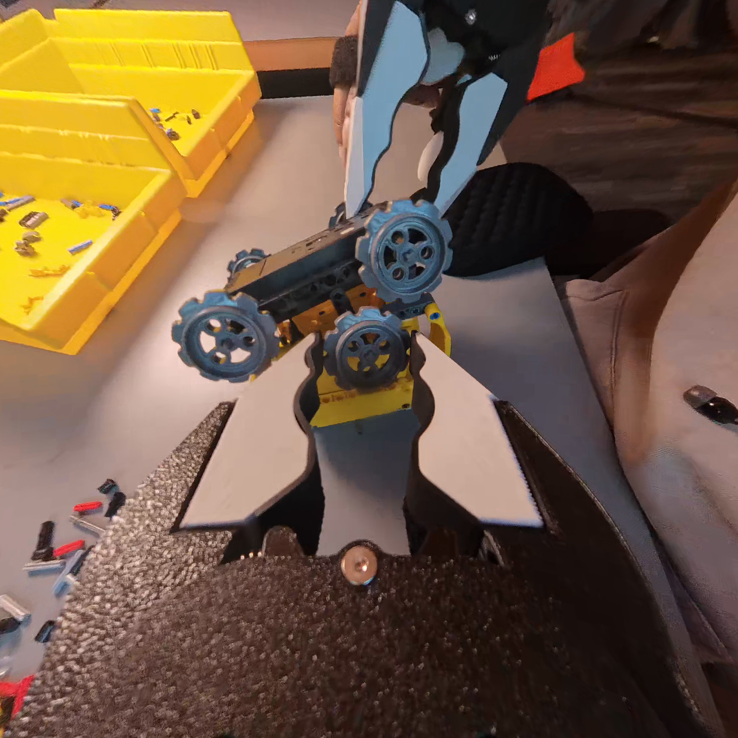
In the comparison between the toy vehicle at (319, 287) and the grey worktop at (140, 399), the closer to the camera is the toy vehicle.
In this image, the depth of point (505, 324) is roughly 26.7 cm.
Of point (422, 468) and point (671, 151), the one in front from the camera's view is point (422, 468).
